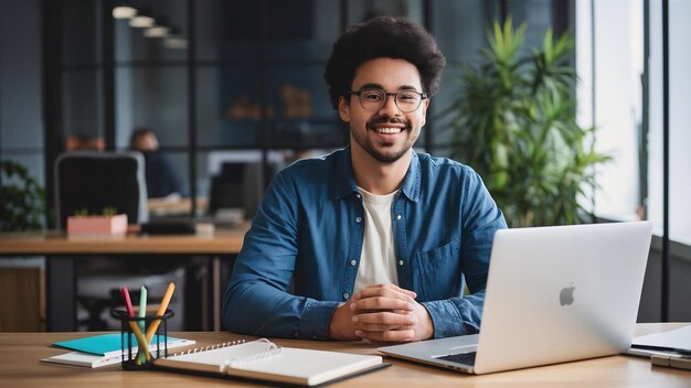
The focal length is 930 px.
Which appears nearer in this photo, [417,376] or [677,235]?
[417,376]

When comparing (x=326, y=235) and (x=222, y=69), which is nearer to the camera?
(x=326, y=235)

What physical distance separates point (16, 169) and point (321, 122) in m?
2.70

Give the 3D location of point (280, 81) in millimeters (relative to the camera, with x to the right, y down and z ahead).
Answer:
(-505, -884, 7277)

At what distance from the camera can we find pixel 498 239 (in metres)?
1.55

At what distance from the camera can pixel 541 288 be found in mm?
1628

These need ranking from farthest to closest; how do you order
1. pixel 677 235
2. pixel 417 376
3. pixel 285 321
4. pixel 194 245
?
1. pixel 677 235
2. pixel 194 245
3. pixel 285 321
4. pixel 417 376

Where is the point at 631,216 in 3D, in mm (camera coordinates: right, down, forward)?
(1737, 137, 5645)

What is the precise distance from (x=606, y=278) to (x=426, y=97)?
798mm

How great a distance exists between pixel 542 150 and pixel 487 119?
0.38 meters

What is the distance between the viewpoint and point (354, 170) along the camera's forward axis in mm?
2412

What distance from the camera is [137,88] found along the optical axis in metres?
7.40

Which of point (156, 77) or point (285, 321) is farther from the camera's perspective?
point (156, 77)

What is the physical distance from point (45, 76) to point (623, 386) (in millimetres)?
6684

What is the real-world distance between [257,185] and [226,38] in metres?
1.94

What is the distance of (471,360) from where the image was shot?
1.68 m

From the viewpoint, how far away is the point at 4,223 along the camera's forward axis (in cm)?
496

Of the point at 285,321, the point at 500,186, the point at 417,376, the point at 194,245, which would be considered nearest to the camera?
the point at 417,376

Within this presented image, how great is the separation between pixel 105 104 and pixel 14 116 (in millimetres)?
1435

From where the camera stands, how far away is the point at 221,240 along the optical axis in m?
3.86

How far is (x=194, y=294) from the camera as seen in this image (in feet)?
15.1

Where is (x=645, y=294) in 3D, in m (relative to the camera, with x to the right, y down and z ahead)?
(1.57, 0.53, 4.87)
